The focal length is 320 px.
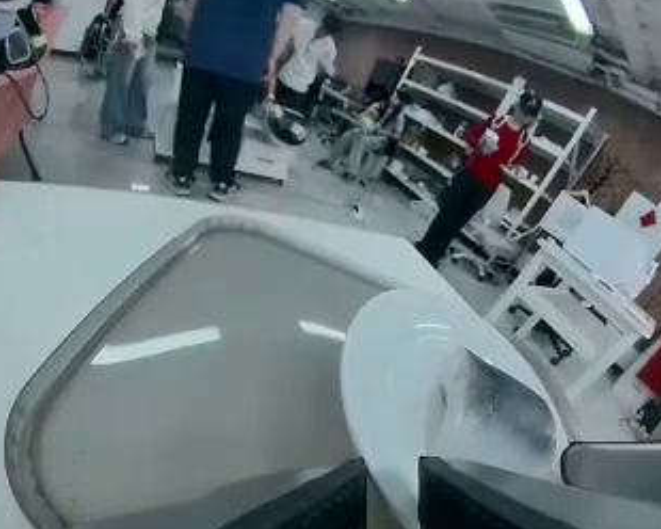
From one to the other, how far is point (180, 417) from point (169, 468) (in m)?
0.02

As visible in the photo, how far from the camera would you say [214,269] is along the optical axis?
0.22m

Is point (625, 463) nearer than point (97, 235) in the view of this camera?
Yes

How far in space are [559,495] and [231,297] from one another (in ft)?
0.64

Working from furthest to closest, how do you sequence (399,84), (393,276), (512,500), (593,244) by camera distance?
(399,84) → (593,244) → (393,276) → (512,500)

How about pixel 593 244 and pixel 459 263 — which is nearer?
pixel 593 244

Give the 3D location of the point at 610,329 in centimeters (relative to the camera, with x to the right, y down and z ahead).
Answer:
(141.7, 31.2, 124.1)

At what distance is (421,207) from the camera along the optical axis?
152.96 inches

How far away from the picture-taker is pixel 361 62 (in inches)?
202.05

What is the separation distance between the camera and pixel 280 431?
5.53 inches

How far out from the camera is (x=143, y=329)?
0.524 feet

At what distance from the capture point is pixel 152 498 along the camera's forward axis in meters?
0.10

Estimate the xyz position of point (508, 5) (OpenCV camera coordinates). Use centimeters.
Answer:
(169.0, -277.4, 257.5)

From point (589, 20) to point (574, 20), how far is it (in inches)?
5.87

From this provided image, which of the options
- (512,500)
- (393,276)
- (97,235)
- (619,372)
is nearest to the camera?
(512,500)

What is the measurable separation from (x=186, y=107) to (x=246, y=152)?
737mm

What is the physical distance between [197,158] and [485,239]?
2499 mm

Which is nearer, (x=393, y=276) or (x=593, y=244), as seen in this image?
(x=393, y=276)

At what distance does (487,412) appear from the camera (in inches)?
4.80

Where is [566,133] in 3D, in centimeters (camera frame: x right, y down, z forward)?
(235.6, -143.7, 268.9)

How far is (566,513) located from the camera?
4.7cm

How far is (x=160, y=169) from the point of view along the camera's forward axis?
80.58 inches

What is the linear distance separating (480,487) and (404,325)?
88 mm
